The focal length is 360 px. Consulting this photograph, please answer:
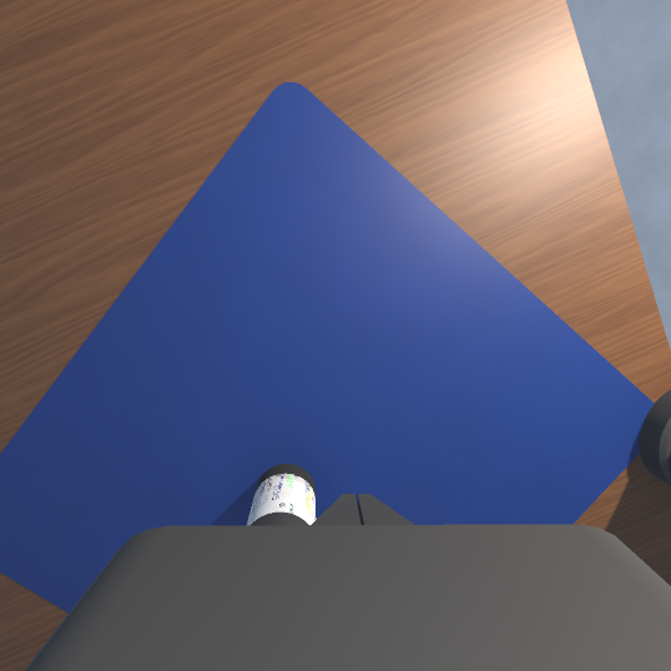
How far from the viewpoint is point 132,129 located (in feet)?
0.791

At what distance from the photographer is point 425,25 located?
24.4 centimetres

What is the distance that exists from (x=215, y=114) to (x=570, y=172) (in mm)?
256

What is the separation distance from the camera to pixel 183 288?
0.847ft

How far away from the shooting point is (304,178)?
0.828 feet

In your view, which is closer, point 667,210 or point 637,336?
point 637,336

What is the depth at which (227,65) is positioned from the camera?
239 mm

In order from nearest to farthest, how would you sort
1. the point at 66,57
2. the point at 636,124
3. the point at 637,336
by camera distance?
the point at 66,57 → the point at 637,336 → the point at 636,124

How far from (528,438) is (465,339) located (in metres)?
0.098

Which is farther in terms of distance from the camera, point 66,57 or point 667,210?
point 667,210

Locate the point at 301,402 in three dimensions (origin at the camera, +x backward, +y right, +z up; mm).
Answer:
(-277, -26, -51)

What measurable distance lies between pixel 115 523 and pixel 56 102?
306mm

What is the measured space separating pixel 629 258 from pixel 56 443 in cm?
45.6

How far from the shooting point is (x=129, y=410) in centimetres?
26.9

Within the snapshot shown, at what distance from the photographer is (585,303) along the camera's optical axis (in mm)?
280

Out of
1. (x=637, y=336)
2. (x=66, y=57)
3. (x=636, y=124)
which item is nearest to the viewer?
(x=66, y=57)

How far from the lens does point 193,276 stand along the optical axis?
10.13 inches

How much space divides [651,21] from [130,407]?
2.006 feet

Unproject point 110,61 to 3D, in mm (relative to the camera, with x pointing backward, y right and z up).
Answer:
(-234, -149, 180)

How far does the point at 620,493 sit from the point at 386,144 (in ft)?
1.117

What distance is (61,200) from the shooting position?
0.804ft

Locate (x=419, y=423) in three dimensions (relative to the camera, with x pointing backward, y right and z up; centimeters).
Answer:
(-28.5, 6.6, -6.9)
